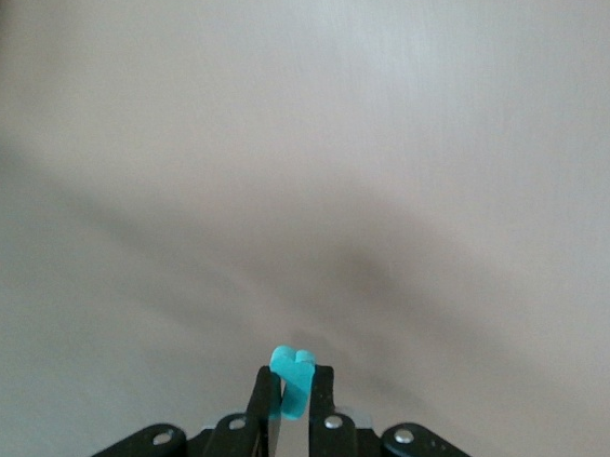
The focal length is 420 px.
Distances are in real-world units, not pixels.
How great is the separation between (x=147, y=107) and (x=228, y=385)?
13.6 cm

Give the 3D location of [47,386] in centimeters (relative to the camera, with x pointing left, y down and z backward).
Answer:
(13.4, 8.2, -22.0)

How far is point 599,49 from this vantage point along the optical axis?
16.0 cm

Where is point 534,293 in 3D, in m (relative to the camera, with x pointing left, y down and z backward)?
(-0.104, 0.029, -0.184)

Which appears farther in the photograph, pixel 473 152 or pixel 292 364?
pixel 473 152

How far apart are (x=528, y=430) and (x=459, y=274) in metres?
0.09

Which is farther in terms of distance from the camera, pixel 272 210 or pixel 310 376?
pixel 272 210

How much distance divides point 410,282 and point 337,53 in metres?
0.10

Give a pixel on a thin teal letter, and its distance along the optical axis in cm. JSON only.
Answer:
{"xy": [291, 373], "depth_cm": 14.4}

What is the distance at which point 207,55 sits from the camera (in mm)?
176

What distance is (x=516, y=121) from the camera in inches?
6.64

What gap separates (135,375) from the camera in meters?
0.21

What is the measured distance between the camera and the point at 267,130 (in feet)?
0.59

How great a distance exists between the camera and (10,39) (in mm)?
181

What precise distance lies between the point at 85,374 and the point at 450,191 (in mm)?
200

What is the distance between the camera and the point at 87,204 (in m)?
0.20

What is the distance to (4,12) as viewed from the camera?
17.9 centimetres

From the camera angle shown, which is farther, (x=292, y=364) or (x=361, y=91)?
(x=361, y=91)
